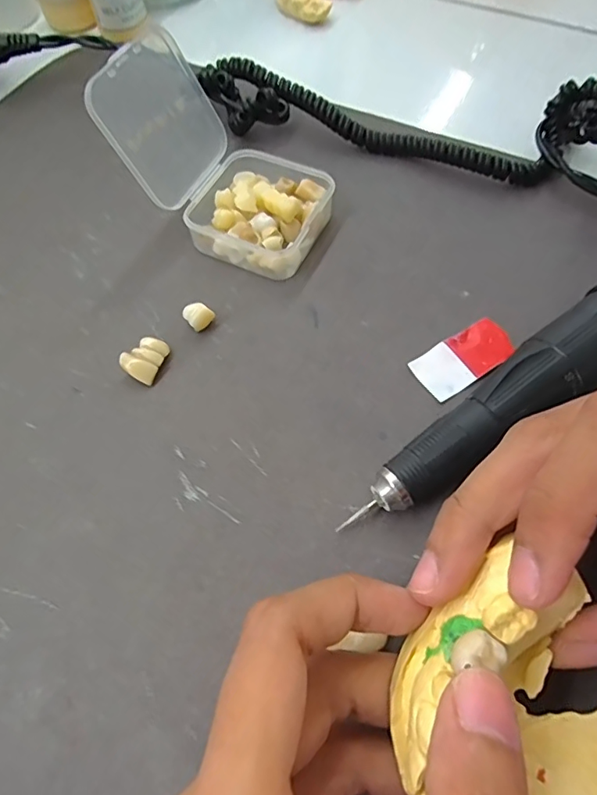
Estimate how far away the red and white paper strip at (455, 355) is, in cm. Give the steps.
Endpoints: (422, 386), (505, 331)
Real size ≈ 4.0 cm
Apparent size = √((505 - 422)² + (386 - 331)²) = 100 px
Focal length ≈ 490 px
Depth = focal length · real size / apparent size = 490 · 4.0 / 100 = 19.6 cm
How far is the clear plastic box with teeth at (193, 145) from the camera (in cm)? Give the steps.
Endpoints: (101, 69), (308, 253)
Real size ≈ 11.9 cm
Apparent size = √((308 - 101)² + (253 - 69)²) = 277 px
Depth = focal length · real size / apparent size = 490 · 11.9 / 277 = 21.1 cm
